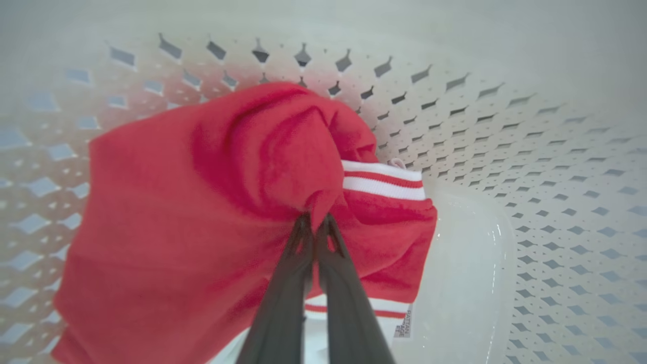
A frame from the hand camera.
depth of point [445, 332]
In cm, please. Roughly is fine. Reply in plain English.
Point [445, 332] sits 16 cm from the camera.
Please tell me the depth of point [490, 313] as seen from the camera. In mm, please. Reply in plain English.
In camera coordinates, point [490, 313] has a depth of 158 mm.
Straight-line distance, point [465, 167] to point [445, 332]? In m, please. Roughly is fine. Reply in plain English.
The 3D distance between point [465, 167] and point [445, 332] comes to 0.11 m.
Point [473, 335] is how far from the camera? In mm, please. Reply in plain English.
From where the picture was taken, point [473, 335] is about 158 mm away.
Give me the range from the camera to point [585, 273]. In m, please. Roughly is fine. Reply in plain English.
The camera is separated from point [585, 273] by 0.12 m.
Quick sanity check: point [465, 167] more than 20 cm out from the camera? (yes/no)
No
